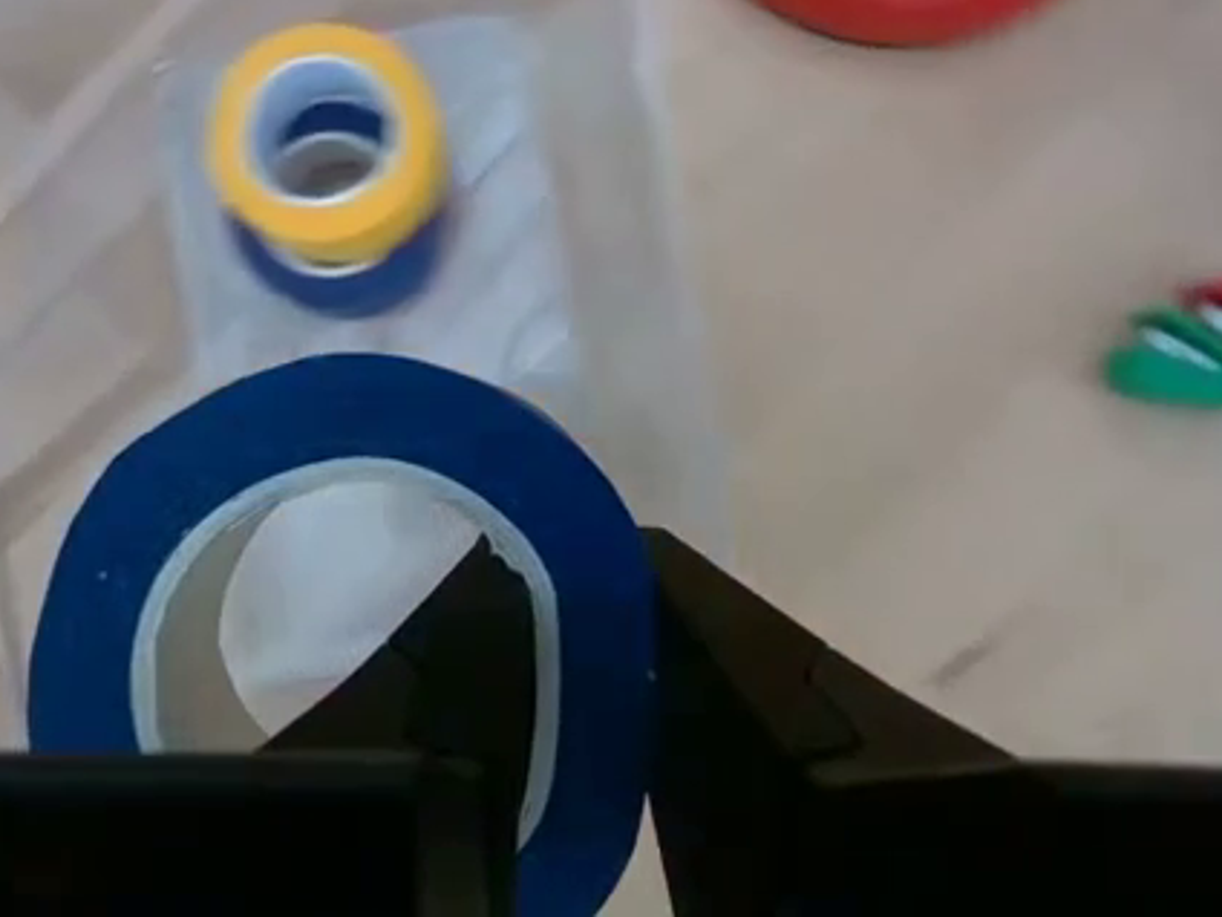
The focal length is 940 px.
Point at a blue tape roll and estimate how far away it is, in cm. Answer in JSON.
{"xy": [344, 416], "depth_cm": 9.5}
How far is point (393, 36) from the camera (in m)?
0.304
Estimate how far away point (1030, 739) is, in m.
0.294
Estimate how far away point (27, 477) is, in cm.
30.9
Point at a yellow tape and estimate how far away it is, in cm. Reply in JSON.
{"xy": [332, 229], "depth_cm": 24.9}
